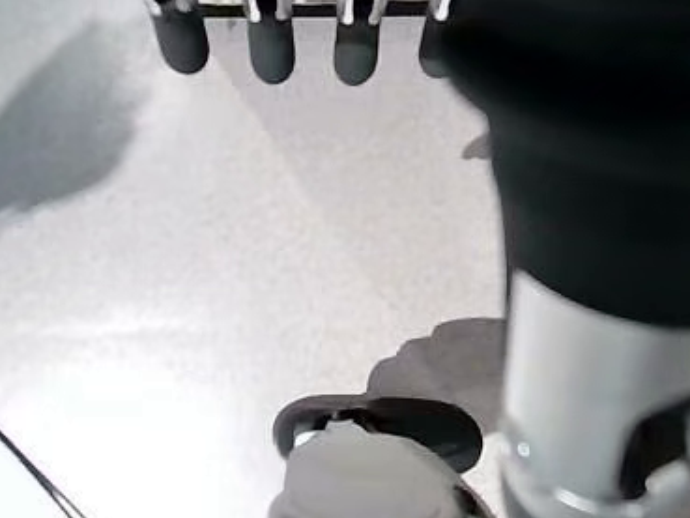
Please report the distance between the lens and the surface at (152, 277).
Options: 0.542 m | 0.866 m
0.542 m

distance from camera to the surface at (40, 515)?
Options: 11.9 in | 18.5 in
18.5 in

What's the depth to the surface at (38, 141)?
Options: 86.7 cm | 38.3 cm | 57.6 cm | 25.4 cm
57.6 cm

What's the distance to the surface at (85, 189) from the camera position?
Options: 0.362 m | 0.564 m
0.564 m

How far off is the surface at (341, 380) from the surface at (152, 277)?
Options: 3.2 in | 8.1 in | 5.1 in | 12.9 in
8.1 in

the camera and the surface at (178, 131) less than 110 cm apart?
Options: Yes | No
Yes

